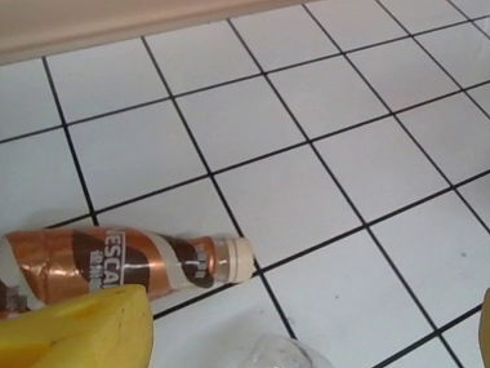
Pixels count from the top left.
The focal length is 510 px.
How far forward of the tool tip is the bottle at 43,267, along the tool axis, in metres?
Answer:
Approximately 0.168 metres.
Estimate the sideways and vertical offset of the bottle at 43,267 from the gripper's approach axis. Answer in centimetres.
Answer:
Left by 16.4 centimetres and down by 14.2 centimetres.
